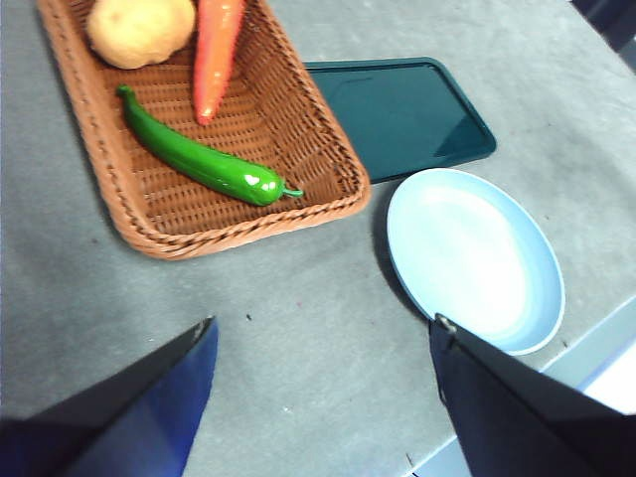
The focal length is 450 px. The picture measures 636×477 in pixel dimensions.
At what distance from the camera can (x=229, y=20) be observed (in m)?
0.41

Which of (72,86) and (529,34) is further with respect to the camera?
(529,34)

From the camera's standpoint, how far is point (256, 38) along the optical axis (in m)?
0.44

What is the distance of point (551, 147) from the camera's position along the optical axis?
63.3 centimetres

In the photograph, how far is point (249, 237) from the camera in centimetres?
30.5

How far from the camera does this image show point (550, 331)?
1.376 ft

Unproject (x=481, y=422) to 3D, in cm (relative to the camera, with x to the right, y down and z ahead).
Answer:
(3.4, 4.0, 10.0)

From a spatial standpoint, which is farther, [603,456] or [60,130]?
[60,130]

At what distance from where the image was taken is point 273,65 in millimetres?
426

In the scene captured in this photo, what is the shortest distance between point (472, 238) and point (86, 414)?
1.471 ft

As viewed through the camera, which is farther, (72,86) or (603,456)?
(72,86)

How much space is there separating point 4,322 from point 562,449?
318 mm

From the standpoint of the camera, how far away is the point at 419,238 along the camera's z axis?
0.45 m

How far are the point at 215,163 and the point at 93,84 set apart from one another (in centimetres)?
10.5

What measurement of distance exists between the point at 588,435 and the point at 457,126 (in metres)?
0.54

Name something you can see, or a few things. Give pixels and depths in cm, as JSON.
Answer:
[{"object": "potato", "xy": [140, 26], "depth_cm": 36.8}, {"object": "wicker basket", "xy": [90, 130], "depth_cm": 29.9}, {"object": "orange carrot", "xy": [216, 51], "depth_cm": 40.0}, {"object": "glossy dark green pepper", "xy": [200, 155], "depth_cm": 34.9}, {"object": "dark green tray", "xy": [397, 113], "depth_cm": 53.5}]

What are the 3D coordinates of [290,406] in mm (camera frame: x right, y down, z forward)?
(-25, 119, 322)

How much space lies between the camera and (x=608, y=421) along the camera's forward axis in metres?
0.06
